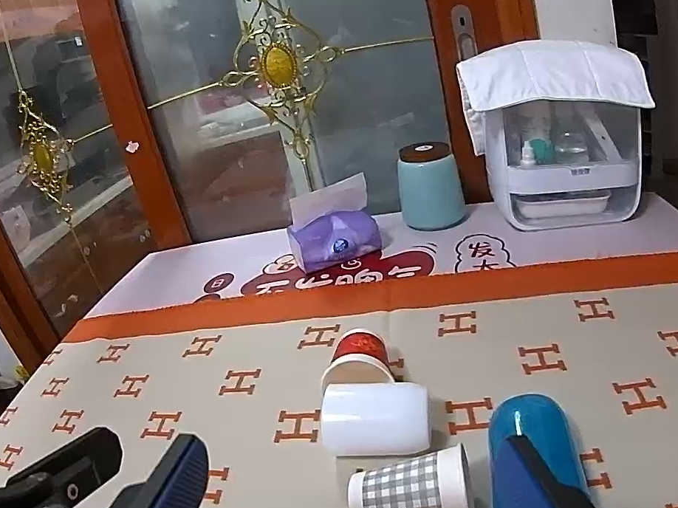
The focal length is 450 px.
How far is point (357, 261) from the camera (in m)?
0.714
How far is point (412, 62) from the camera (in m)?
0.729
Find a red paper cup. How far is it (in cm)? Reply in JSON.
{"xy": [360, 355], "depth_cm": 41.3}
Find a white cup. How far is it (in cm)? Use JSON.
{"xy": [364, 418], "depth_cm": 37.3}
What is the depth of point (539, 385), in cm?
41.9
